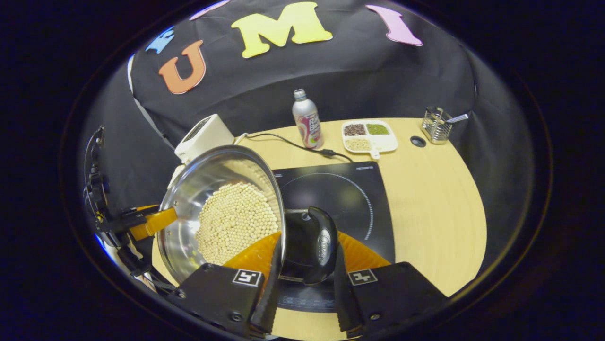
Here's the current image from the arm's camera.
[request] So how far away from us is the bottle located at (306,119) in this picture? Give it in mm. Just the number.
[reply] 358
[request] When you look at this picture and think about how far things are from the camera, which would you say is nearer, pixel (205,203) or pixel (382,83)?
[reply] pixel (205,203)
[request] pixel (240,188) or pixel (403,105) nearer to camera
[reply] pixel (240,188)
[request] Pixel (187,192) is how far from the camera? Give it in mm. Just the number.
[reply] 218
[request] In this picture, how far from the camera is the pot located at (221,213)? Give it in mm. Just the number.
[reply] 215
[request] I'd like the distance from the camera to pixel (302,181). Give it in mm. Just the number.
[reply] 318
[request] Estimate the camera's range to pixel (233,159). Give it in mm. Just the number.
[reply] 207
